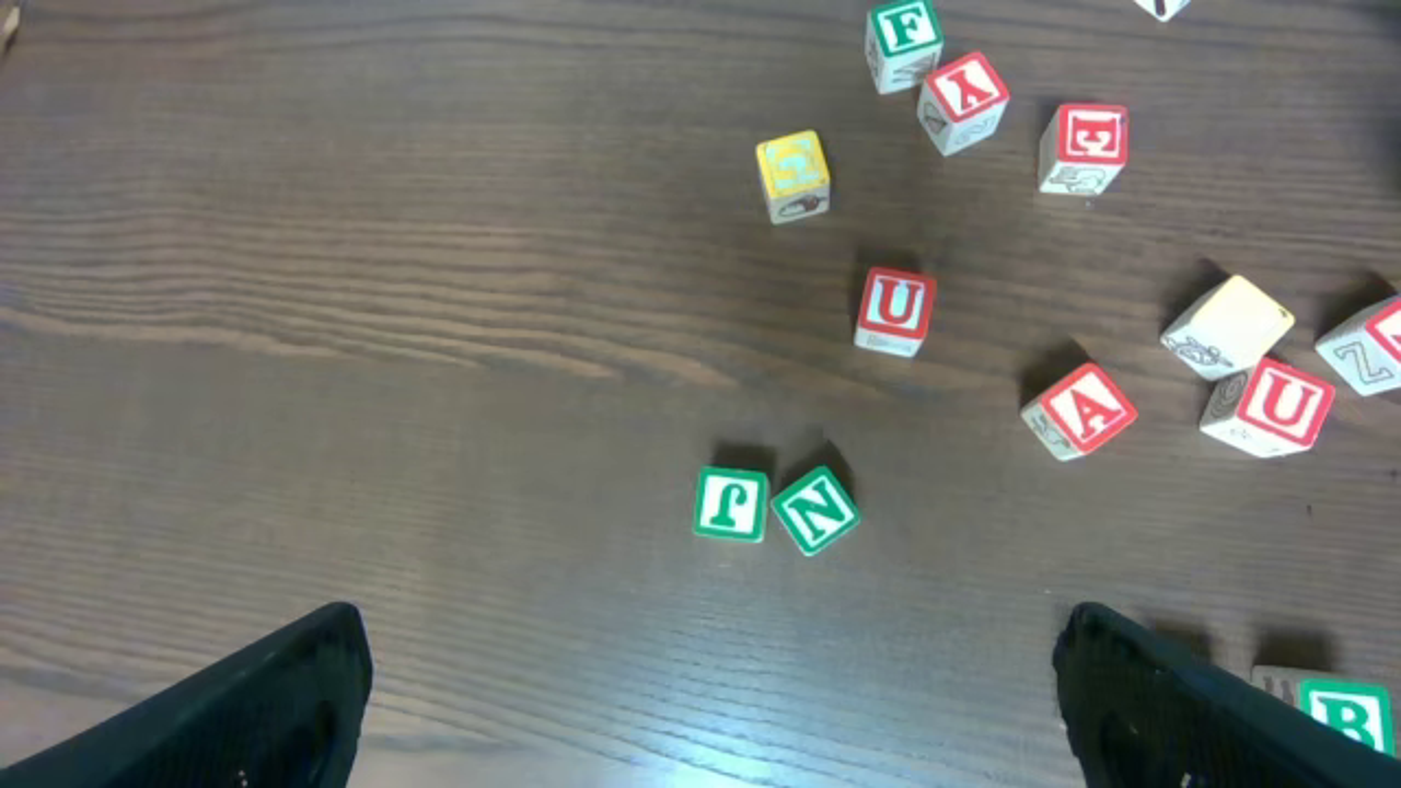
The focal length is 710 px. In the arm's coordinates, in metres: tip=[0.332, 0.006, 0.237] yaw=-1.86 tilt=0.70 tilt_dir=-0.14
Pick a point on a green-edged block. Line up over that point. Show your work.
Green-edged block: pixel (815, 506)
Spot straight below the gripper: (767, 588)
Offset right in the image ≈ 0.022 m
Offset up in the image ≈ 0.036 m
Image right, in the arm's axes = (cos(yaw), sin(yaw)) = (cos(-1.86), sin(-1.86)) = (-0.285, -0.958)
Image up, in the arm's axes = (-sin(yaw), cos(yaw)) = (0.958, -0.285)
Move = offset right × image right + offset up × image up = 0.022 × (-0.285, -0.958) + 0.036 × (0.958, -0.285) = (0.028, -0.031) m
New position = tip + move = (0.332, 0.006) + (0.028, -0.031) = (0.360, -0.025) m
Distance to move = √(0.028² + (-0.031)²) = 0.042 m
Already lined up (within 0.02 m)? 0.042 ≥ 0.02, so no
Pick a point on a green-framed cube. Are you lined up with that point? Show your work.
Green-framed cube: pixel (898, 58)
Spot straight below the gripper: (767, 588)
Offset right in the image ≈ 0.068 m
Offset up in the image ≈ 0.254 m
Image right, in the arm's axes = (cos(yaw), sin(yaw)) = (cos(-1.86), sin(-1.86)) = (-0.285, -0.958)
Image up, in the arm's axes = (-sin(yaw), cos(yaw)) = (0.958, -0.285)
Move = offset right × image right + offset up × image up = 0.068 × (-0.285, -0.958) + 0.254 × (0.958, -0.285) = (0.224, -0.138) m
New position = tip + move = (0.332, 0.006) + (0.224, -0.138) = (0.556, -0.132) m
Distance to move = √(0.224² + (-0.138)²) = 0.263 m
Lined up (within 0.02 m)? 0.263 ≥ 0.02, so no
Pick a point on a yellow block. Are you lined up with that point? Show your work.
Yellow block: pixel (795, 174)
Spot straight below the gripper: (767, 588)
Offset right in the image ≈ 0.016 m
Offset up in the image ≈ 0.194 m
Image right, in the arm's axes = (cos(yaw), sin(yaw)) = (cos(-1.86), sin(-1.86)) = (-0.285, -0.958)
Image up, in the arm's axes = (-sin(yaw), cos(yaw)) = (0.958, -0.285)
Move = offset right × image right + offset up × image up = 0.016 × (-0.285, -0.958) + 0.194 × (0.958, -0.285) = (0.181, -0.071) m
New position = tip + move = (0.332, 0.006) + (0.181, -0.071) = (0.513, -0.065) m
Distance to move = √(0.181² + (-0.071)²) = 0.194 m
Lined up (within 0.02 m)? 0.194 ≥ 0.02, so no
